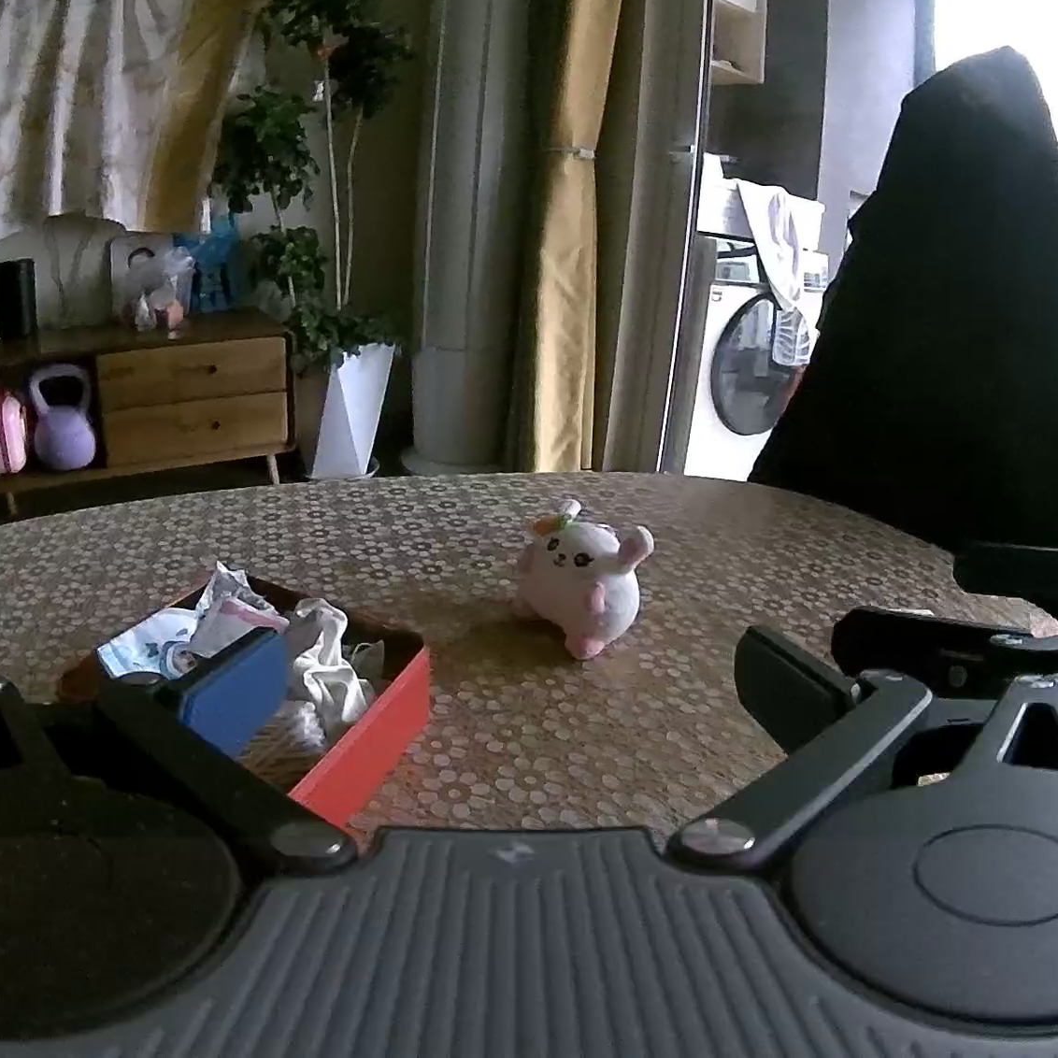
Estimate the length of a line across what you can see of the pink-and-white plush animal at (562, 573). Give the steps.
Actual size ≈ 10.2 cm
Edge pixels: (521, 557), (638, 604)
Apparent size = √((638 - 521)² + (604 - 557)²) = 126 px
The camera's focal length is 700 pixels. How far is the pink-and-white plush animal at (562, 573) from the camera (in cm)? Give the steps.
Depth = focal length × actual size / apparent size = 700 × 10.2 / 126 = 56.7 cm
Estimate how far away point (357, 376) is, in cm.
185.9
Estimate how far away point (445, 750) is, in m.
0.433
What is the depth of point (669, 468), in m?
2.046
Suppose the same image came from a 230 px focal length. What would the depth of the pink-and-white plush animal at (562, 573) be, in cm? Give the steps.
Depth = focal length × actual size / apparent size = 230 × 10.2 / 126 = 18.6 cm
